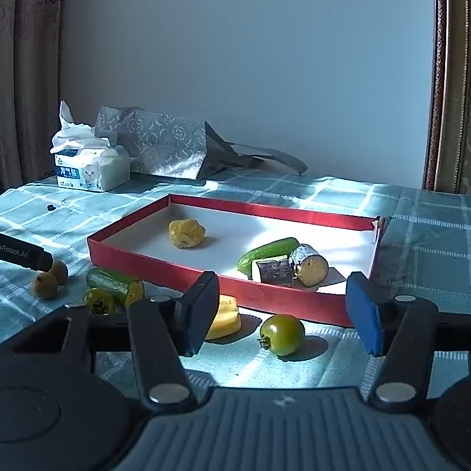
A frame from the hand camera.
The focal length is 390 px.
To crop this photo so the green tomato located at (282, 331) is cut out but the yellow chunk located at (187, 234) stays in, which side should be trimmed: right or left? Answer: right
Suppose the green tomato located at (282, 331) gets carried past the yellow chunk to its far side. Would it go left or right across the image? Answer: left
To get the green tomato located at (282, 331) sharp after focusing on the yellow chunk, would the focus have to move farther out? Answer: no
